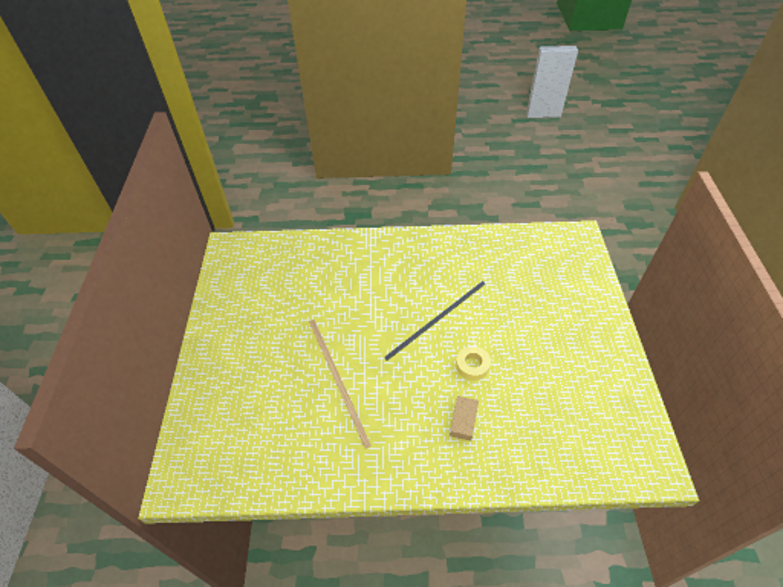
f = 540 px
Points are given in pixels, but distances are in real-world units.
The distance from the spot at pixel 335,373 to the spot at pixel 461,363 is 9 inches.
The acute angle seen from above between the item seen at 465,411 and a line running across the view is 76 deg.
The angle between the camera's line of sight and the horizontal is 52 deg.
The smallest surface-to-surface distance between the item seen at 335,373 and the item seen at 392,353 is 4 inches.
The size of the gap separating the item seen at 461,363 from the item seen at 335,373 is 8 inches.
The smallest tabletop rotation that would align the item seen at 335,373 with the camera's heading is 23 deg.
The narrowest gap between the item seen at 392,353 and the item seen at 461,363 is 3 inches.
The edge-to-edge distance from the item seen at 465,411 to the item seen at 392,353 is 6 inches.
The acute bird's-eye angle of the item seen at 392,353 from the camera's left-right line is 42 deg.
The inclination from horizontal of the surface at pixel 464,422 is 0 deg.
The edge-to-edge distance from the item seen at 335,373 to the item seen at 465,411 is 5 inches.
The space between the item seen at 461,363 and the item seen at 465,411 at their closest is 2 inches.
